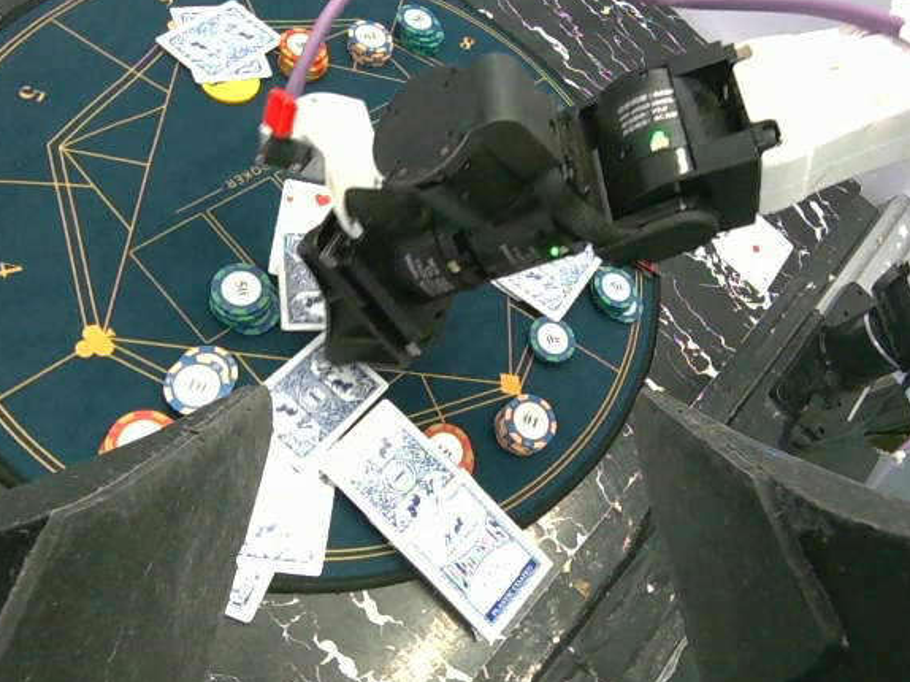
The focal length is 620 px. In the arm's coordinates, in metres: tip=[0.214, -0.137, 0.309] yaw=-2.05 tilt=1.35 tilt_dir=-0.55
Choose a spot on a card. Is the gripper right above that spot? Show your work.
Card: pixel (427, 505)
Spot straight below the gripper: (320, 549)
Gap right in the picture ≈ 0.064 m
Gap up in the picture ≈ 0.027 m
Picture right, in the arm's axes = (cos(yaw), sin(yaw)) = (cos(-2.05), sin(-2.05)) = (-0.461, -0.887)
Picture up, in the arm's axes = (-sin(yaw), cos(yaw)) = (0.887, -0.461)
Move = gap right × picture right + gap up × picture up = 0.064 × (-0.461, -0.887) + 0.027 × (0.887, -0.461) = (-0.006, -0.069) m
New position = tip + move = (0.214, -0.137) + (-0.006, -0.069) = (0.208, -0.206) m
Distance to move = √((-0.006)² + (-0.069)²) = 0.069 m
Lined up (within 0.02 m)? 0.069 ≥ 0.02, so no
